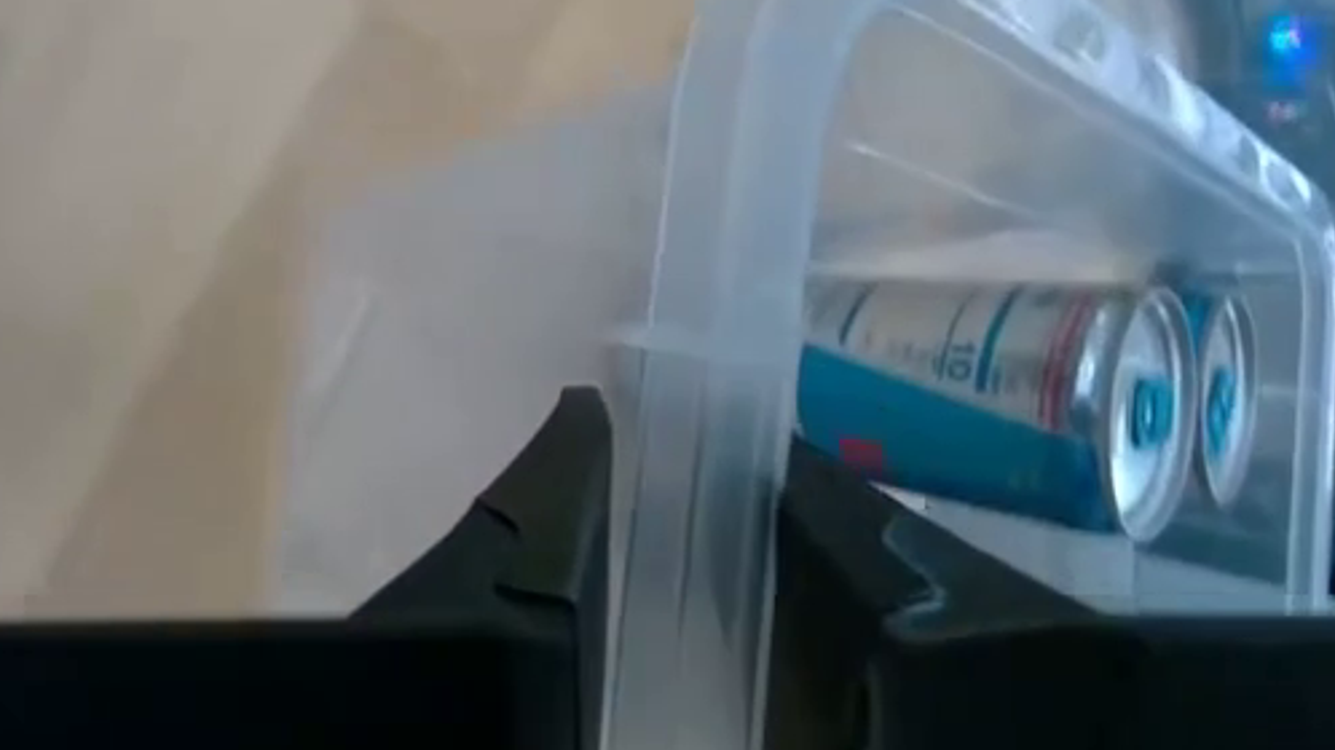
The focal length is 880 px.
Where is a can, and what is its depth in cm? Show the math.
Pixel: (1001, 395)
Endpoints: (990, 508), (1005, 288)
Size in pixels = sqrt((1005 - 990)^2 + (508 - 288)^2) = 221 px
True size ≈ 4.3 cm
Depth = focal length * true size / size in pixels = 880 * 4.3 / 221 = 17.1 cm
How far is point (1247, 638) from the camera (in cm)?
3.6
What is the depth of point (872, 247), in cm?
19.5
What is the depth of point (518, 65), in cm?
23.1
